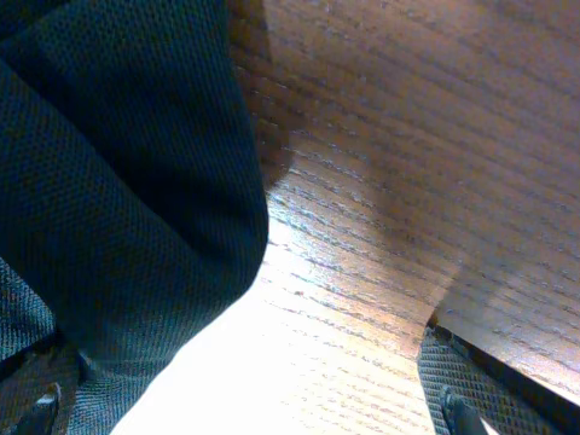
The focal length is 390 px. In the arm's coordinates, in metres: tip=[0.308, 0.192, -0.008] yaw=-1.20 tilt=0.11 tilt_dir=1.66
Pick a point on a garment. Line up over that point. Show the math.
Garment: at (65, 203)
Where the gripper would land: (249, 338)
Error right in the image: about -0.031 m
Error up in the image: about 0.043 m
Image right, in the arm's axes = (cos(yaw), sin(yaw)) = (cos(-1.20), sin(-1.20)) = (0.362, -0.932)
Image up, in the arm's axes = (-sin(yaw), cos(yaw)) = (0.932, 0.362)
Move = error right * image right + error up * image up = -0.031 * (0.362, -0.932) + 0.043 * (0.932, 0.362) = (0.029, 0.044) m
New position = tip + move = (0.308, 0.192) + (0.029, 0.044) = (0.337, 0.236) m
Distance to move = sqrt(0.029^2 + 0.044^2) = 0.053 m
Lined up already (within 0.02 m)? 0.053 >= 0.02, so no
